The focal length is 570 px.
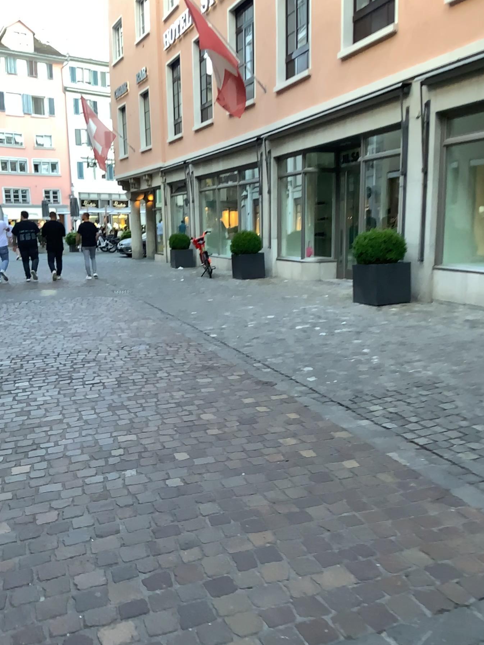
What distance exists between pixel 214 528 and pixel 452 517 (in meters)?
0.99

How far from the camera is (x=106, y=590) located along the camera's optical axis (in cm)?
194

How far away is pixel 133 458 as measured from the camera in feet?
10.1

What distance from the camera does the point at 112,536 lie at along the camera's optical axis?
7.50 ft

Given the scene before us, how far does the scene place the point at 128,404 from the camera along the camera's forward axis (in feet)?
13.2

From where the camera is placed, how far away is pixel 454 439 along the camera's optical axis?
330 cm

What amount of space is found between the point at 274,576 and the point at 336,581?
212 millimetres

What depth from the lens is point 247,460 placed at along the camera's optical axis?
3.04 metres

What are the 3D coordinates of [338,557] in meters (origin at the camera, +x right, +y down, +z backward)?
(0.35, 0.86, -2.10)

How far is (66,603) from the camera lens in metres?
1.88

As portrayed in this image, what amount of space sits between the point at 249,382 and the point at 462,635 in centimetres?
297

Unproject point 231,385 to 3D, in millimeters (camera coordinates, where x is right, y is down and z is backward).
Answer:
(-86, 496, -4499)

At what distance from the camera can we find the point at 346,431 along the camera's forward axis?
349 cm

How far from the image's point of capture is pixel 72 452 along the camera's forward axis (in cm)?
318

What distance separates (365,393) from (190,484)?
189cm

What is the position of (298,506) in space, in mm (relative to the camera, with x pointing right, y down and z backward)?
(247, 808, -2516)

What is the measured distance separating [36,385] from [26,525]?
2349mm

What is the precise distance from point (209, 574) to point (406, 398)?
7.99 ft
